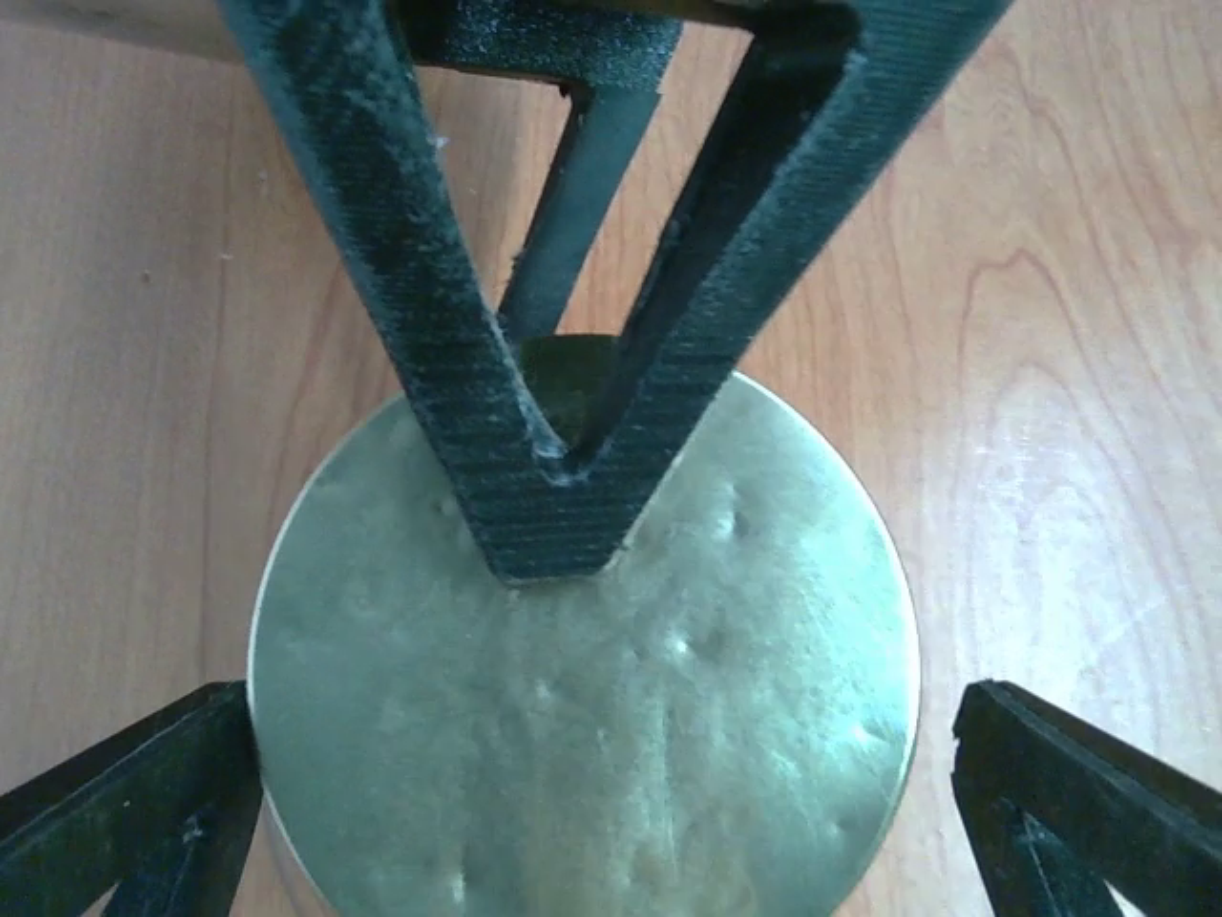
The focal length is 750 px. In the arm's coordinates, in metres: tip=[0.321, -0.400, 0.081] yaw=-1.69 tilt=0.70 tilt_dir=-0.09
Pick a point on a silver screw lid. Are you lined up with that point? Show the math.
Silver screw lid: at (575, 707)
Spot straight below the gripper: (609, 731)
Offset right in the picture ≈ -0.003 m
Offset up in the picture ≈ 0.004 m
Picture right, in the arm's axes = (cos(yaw), sin(yaw)) = (cos(-1.69), sin(-1.69)) = (-0.119, -0.993)
Picture up, in the arm's axes = (-sin(yaw), cos(yaw)) = (0.993, -0.119)
Move = offset right × picture right + offset up × picture up = -0.003 × (-0.119, -0.993) + 0.004 × (0.993, -0.119) = (0.004, 0.003) m
Goal = tip + move = (0.321, -0.400) + (0.004, 0.003) = (0.325, -0.397) m
Length of the move = √(0.004² + 0.003²) = 0.005 m
Lined up (within 0.02 m)? 0.005 < 0.02, so yes
